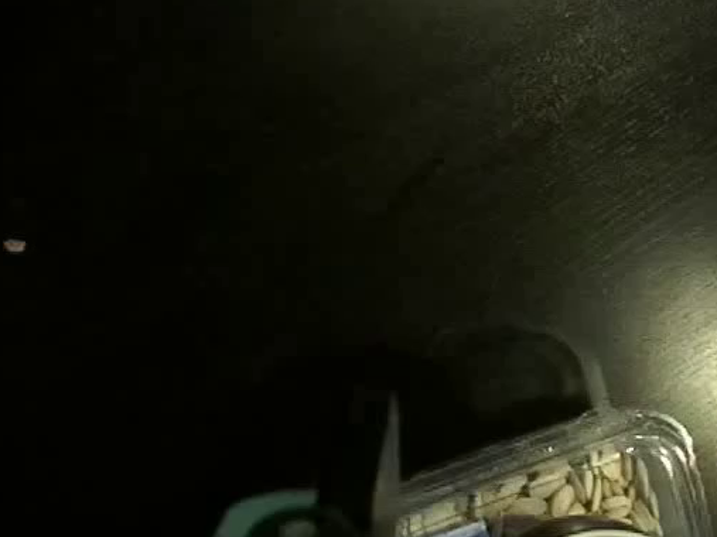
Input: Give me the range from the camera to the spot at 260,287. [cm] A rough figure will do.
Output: approximately 51 cm
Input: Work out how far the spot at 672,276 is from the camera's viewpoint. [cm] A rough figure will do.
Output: approximately 53 cm
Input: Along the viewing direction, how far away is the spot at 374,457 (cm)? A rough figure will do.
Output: approximately 13 cm
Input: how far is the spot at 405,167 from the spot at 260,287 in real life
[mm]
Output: approximately 91 mm
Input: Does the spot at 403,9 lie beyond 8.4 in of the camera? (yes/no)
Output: yes
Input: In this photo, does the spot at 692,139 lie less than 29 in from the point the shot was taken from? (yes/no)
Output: yes
